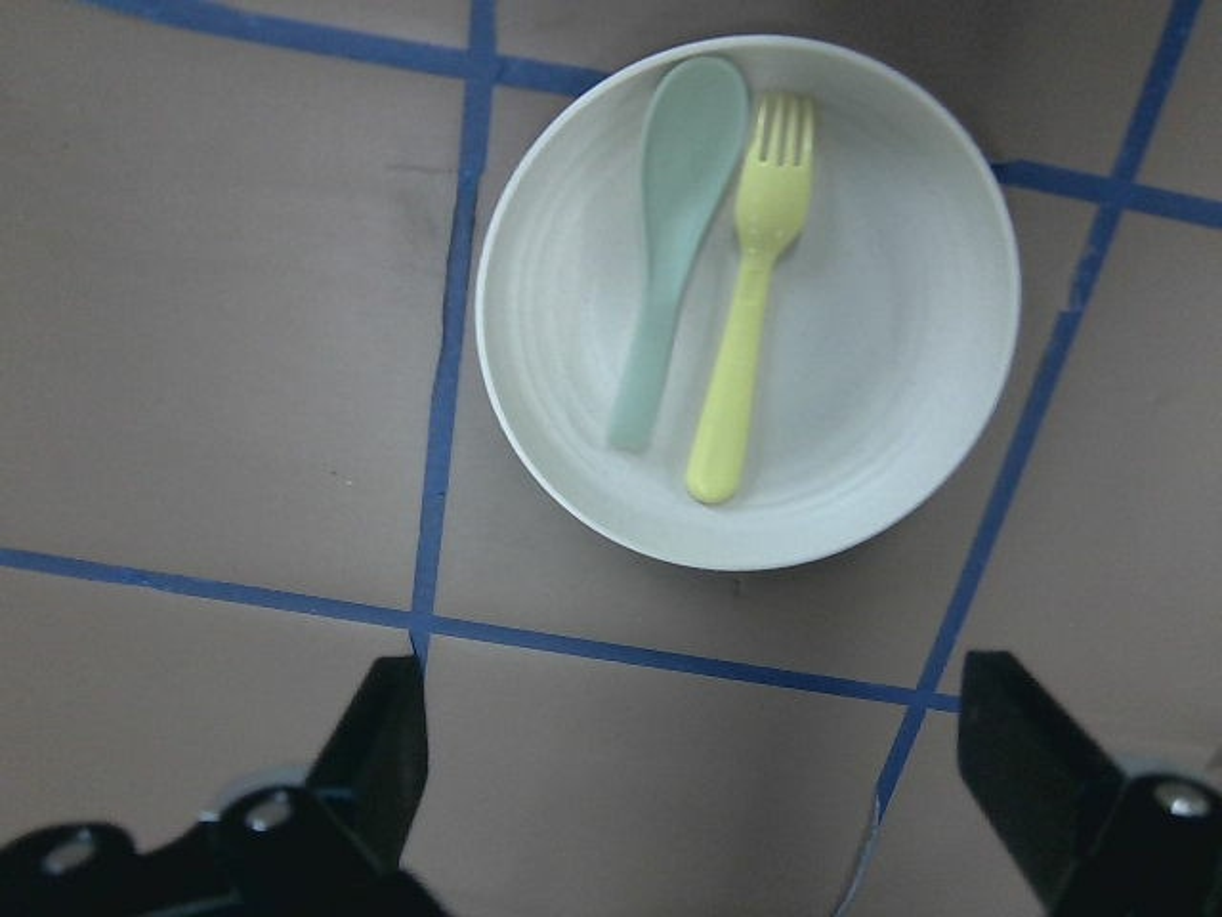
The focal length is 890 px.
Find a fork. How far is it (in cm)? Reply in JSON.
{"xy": [778, 161], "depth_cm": 31.1}
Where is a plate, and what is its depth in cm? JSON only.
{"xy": [892, 314], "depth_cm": 35.1}
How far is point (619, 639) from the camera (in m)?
0.410
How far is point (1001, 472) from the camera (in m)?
0.379
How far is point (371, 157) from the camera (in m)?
0.324
